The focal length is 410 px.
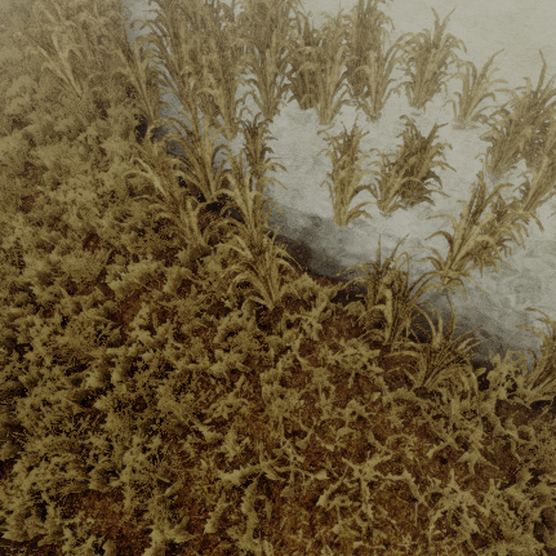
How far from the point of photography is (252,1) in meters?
7.69

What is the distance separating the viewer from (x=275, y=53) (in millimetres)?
6201

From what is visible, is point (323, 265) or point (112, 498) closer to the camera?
point (112, 498)

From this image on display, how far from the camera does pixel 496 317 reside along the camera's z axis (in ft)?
17.0

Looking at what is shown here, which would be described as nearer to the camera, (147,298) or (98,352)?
(98,352)

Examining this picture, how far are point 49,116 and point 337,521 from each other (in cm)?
769

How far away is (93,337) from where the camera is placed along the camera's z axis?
5.20 metres

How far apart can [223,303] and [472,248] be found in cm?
324

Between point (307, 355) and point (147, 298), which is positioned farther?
point (147, 298)

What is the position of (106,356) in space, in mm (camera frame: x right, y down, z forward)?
(-2064, 932, 5333)

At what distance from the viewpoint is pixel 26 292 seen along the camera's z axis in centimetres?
607

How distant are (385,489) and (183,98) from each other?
265 inches

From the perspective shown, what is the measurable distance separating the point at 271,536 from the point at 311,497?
1.70ft

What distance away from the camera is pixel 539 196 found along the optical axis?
17.2 ft

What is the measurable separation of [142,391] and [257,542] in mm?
1899

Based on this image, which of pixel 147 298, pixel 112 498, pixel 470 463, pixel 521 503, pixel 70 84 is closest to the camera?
pixel 521 503

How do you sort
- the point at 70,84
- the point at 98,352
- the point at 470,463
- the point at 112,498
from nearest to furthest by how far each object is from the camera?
the point at 470,463 → the point at 112,498 → the point at 98,352 → the point at 70,84

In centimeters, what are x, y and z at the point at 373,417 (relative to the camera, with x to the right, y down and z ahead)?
(110, 155, 474)

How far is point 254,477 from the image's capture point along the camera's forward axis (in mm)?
4643

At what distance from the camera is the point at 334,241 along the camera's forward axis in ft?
19.7

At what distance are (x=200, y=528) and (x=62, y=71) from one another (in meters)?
7.22

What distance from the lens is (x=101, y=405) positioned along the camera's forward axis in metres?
4.63

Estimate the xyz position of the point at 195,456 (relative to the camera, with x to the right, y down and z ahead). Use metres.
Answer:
(-0.88, 1.94, 4.84)
